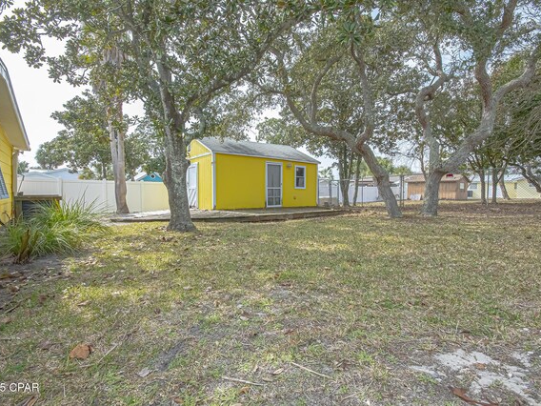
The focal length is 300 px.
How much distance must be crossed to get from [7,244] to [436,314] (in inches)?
213

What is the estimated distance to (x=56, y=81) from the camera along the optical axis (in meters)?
7.23

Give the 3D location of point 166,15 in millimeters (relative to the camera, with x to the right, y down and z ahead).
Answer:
(-1571, -2824, 4588)

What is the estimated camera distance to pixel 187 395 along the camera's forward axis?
4.85ft

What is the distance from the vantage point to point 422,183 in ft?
109

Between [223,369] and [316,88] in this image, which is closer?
[223,369]

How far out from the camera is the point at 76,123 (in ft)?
29.1

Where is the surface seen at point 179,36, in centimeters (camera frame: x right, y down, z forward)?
(-161, -294, 538)

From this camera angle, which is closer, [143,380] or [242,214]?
[143,380]

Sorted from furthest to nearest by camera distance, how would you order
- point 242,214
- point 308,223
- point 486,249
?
point 242,214
point 308,223
point 486,249

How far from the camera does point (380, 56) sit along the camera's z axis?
9220 millimetres

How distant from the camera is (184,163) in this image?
681cm

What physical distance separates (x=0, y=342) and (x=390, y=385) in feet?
7.94

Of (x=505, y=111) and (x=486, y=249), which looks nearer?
(x=486, y=249)

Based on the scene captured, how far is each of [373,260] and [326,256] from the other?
64 cm

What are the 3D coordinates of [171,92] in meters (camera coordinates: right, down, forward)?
(-1.97, -2.20, 6.08)

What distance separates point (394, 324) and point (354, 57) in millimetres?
7432

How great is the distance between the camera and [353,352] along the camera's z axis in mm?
1810

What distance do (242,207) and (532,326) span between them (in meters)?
10.9

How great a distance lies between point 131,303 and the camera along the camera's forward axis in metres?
2.62

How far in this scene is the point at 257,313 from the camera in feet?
7.88

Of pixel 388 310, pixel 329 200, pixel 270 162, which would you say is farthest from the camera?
pixel 329 200

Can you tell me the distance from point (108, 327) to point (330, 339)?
156 cm
